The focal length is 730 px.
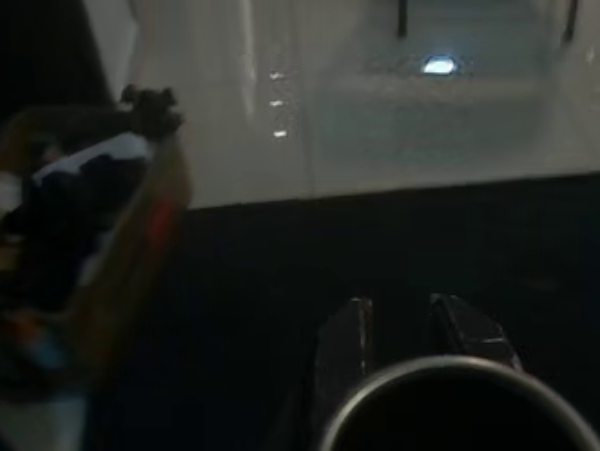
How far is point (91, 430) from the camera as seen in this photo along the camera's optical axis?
0.935 meters

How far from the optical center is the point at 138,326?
40.84 inches

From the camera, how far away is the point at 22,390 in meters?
0.985

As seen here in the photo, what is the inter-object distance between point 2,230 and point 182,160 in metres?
0.279

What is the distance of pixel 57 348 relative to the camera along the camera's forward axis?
908 mm

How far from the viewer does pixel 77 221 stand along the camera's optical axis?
977mm

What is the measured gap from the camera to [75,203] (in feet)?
3.192

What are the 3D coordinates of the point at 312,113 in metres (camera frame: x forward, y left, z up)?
(1.361, -0.024, 0.203)

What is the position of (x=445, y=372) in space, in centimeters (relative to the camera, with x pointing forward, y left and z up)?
(6.4, -1.3, -1.3)

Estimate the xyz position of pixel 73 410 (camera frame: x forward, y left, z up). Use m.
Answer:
(0.960, 0.291, -0.239)

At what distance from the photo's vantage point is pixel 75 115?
1.138m

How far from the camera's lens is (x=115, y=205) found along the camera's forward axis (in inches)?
39.82

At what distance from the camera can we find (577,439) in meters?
0.060
